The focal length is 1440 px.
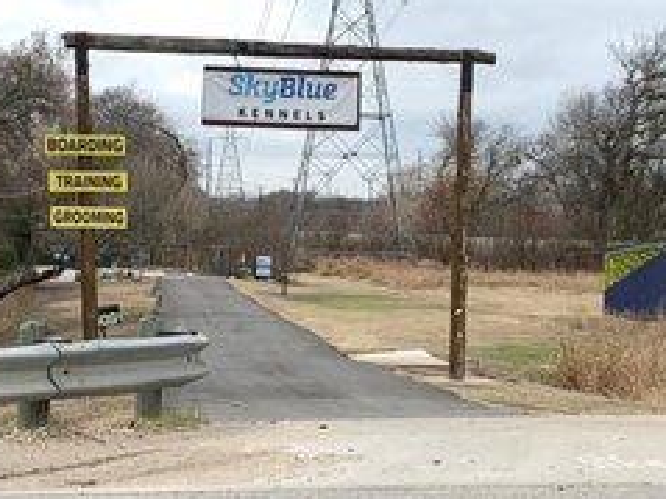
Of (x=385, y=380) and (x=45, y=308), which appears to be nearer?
(x=385, y=380)

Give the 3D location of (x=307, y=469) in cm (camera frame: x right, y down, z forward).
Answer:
(-19, 163, 1064)

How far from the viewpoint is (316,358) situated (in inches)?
1106

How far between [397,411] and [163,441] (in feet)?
19.9

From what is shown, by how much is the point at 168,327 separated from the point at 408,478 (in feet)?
13.3

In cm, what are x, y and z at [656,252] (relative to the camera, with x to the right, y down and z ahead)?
(886, 9, 4008)

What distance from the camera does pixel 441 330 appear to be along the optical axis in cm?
3825

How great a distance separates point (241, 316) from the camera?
45588 millimetres

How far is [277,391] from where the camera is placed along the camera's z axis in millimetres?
20315

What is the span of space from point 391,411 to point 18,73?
43255 millimetres

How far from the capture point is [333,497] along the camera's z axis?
9.54 meters

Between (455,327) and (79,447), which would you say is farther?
(455,327)

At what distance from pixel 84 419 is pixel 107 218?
4197mm

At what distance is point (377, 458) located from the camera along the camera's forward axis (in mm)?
11181

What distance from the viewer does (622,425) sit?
13.5 metres

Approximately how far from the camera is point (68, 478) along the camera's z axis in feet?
32.9

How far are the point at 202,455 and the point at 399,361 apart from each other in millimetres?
16584

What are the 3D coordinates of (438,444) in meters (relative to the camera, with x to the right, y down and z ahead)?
(0.87, 1.61, 11.90)

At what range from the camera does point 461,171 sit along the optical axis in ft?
74.5

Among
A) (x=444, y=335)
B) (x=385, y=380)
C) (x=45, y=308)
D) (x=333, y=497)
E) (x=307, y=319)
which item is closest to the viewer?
(x=333, y=497)

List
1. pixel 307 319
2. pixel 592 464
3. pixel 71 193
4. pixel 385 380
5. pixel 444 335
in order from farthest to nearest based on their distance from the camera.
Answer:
pixel 307 319 > pixel 444 335 > pixel 385 380 > pixel 71 193 > pixel 592 464

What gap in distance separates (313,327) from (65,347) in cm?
2841

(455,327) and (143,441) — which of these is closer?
(143,441)
